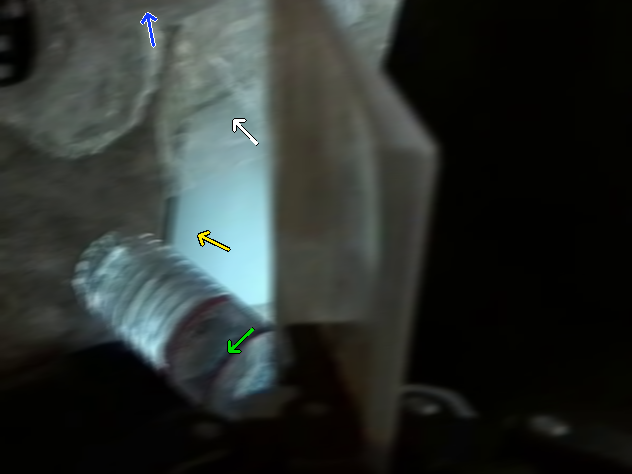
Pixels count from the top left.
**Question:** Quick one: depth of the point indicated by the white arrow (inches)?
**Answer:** 19.9

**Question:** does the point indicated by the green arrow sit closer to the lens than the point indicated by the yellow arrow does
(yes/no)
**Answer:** Yes.

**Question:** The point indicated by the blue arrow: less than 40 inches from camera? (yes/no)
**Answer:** Yes.

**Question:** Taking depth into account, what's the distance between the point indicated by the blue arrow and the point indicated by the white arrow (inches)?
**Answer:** 4.5

